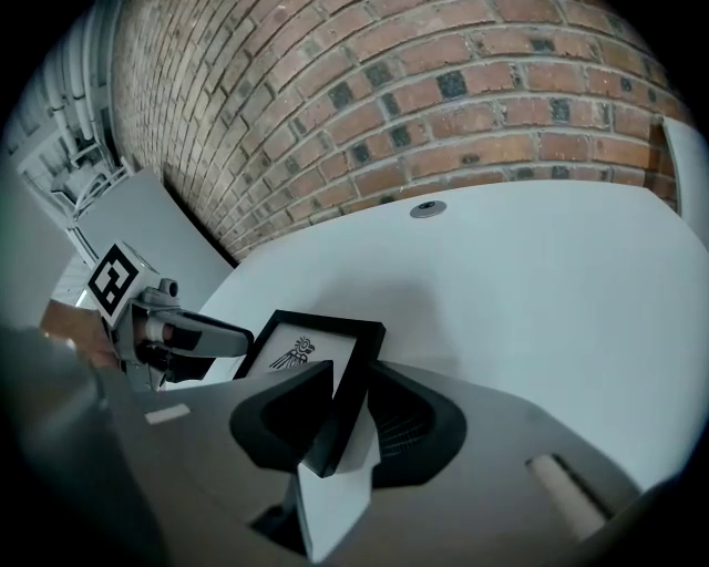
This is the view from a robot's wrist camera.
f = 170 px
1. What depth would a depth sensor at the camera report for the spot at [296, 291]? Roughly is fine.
~10 inches.
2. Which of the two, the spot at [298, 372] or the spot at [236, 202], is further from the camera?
The spot at [236, 202].
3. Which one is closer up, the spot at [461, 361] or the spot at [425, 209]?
The spot at [461, 361].
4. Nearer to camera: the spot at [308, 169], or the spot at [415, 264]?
The spot at [415, 264].
